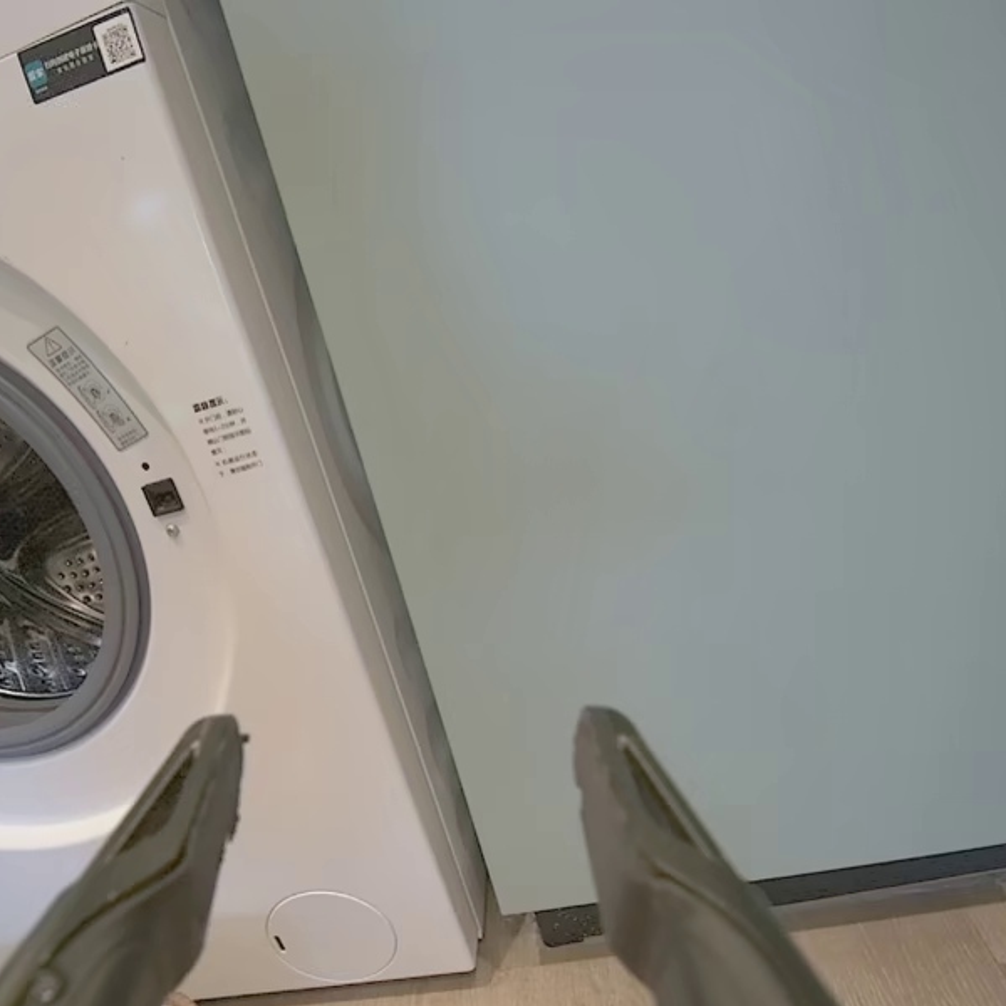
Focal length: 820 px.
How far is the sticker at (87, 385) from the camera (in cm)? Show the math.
True span ≈ 8.2 cm
Opposite edges: (43, 335), (136, 441)
Apparent span = √((136 - 43)² + (441 - 335)²) = 141 px
Distance from the camera = focal length × true span / apparent span = 820 × 8.2 / 141 = 47.7 cm
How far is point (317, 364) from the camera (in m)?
0.49
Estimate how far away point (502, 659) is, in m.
0.56
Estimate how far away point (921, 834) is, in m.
0.60
